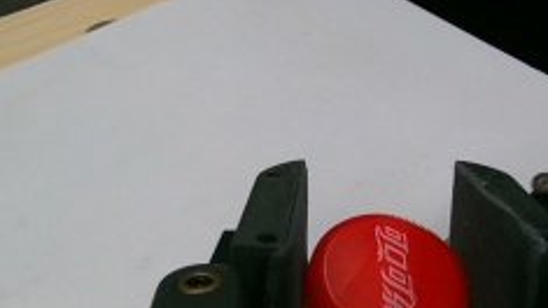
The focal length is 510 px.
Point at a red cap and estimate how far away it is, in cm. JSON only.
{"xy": [383, 297], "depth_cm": 8.8}
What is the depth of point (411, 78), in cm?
45.8
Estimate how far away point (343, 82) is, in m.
0.438
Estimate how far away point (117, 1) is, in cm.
48.6
